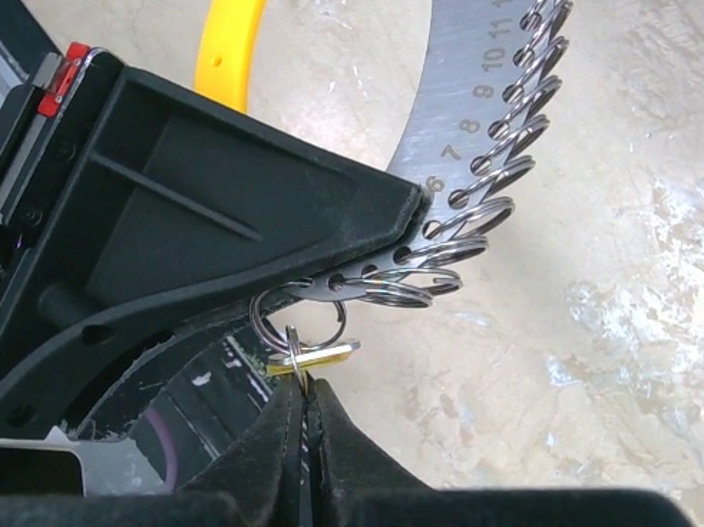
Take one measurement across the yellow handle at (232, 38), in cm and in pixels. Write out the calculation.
Physical size ≈ 1.5 cm
Endpoints: (202, 32), (254, 43)
Size in the image = sqrt((254 - 202)^2 + (43 - 32)^2) = 53 px
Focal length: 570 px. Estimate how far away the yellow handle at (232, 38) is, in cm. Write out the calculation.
Depth = focal length * physical size / size in the image = 570 * 1.5 / 53 = 16.1 cm
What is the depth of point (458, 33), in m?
0.121
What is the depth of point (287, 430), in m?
0.101
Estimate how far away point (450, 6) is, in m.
0.122
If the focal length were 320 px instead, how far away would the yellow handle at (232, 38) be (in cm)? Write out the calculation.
Depth = focal length * physical size / size in the image = 320 * 1.5 / 53 = 9.1 cm
